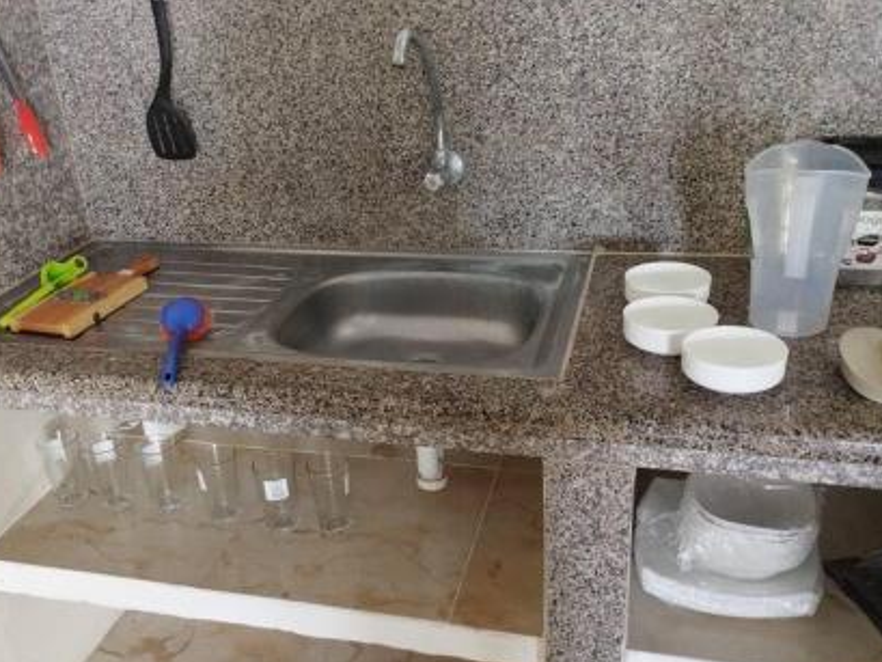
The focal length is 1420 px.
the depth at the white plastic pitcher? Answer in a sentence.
In this image, the depth of the white plastic pitcher is roughly 1.82 m.
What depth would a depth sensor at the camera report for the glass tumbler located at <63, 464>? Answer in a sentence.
The distance between the camera and the glass tumbler located at <63, 464> comes out to 2.25 m.
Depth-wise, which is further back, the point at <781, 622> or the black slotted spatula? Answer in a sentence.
When the point at <781, 622> and the black slotted spatula are compared by camera distance, the farther is the black slotted spatula.
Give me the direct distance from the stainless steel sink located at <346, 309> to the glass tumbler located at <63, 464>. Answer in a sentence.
The actual distance between the stainless steel sink located at <346, 309> and the glass tumbler located at <63, 464> is close to 0.52 m.
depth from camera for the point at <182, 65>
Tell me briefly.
The scene depth at the point at <182, 65> is 2.18 m.
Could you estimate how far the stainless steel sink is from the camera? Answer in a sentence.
Relative to the camera, the stainless steel sink sits at a depth of 2.19 m.
